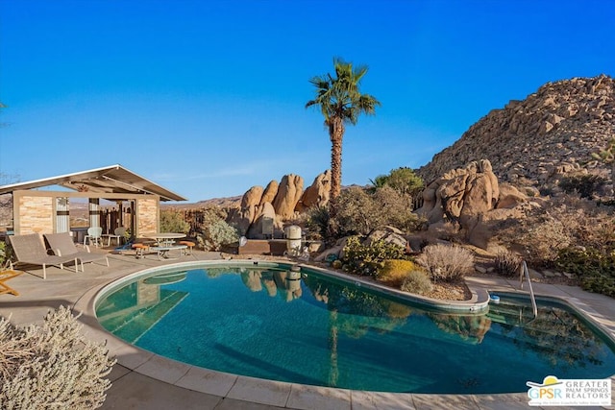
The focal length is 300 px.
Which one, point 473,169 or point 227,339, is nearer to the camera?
point 227,339

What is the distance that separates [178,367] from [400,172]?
884 inches

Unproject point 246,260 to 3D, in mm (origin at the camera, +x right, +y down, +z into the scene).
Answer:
(-2579, 2355, 12703)

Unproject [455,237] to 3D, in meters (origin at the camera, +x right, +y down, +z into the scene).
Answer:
(6.66, 1.47, 13.49)

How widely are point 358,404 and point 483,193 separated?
14.1m

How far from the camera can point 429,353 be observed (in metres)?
5.51

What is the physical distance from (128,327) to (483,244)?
13057mm

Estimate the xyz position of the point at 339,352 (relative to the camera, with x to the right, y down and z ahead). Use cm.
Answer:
(59, 271, 551)

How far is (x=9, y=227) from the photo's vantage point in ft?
55.9

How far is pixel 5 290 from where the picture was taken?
23.1ft

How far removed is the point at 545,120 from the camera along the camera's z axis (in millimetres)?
40125

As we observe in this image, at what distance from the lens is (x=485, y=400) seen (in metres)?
3.57

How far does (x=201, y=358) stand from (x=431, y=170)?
161 ft

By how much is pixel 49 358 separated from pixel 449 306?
7.76 meters

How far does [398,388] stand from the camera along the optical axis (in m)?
4.43

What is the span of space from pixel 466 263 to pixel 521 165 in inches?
1166

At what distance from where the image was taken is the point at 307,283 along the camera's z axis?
10.3 metres

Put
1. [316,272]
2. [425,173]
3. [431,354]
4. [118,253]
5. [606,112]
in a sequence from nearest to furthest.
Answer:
[431,354]
[316,272]
[118,253]
[606,112]
[425,173]

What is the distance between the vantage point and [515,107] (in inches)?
1914

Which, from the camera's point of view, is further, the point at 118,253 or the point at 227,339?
the point at 118,253

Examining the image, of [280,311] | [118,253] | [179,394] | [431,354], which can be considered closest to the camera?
[179,394]

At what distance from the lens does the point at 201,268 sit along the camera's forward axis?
1196 cm

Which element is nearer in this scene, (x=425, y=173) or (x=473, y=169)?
(x=473, y=169)
